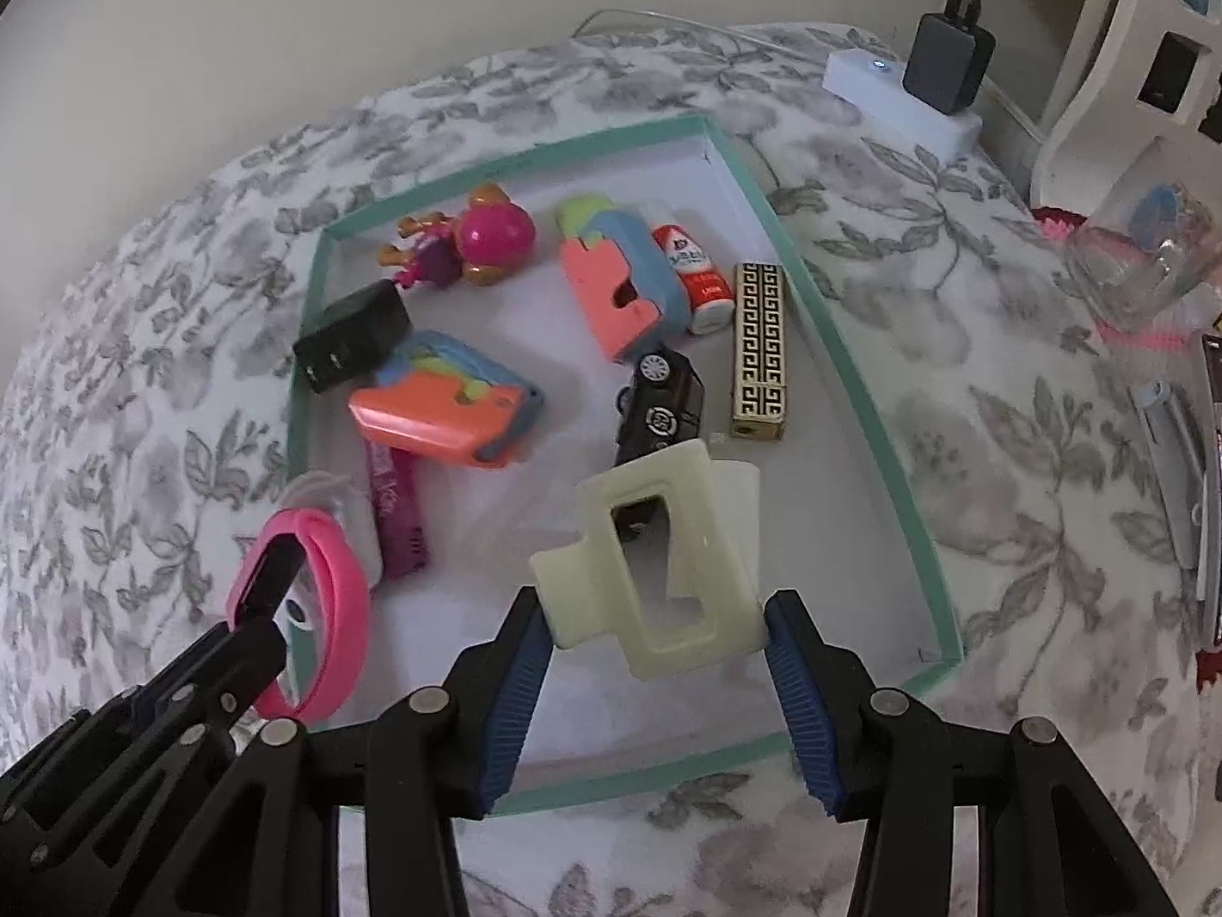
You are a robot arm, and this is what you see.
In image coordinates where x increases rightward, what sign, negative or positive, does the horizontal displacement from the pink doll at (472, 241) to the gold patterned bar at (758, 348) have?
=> positive
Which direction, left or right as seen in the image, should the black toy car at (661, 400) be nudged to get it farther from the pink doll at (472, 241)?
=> right
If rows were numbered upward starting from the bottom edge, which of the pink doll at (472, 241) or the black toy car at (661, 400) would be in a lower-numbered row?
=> the black toy car
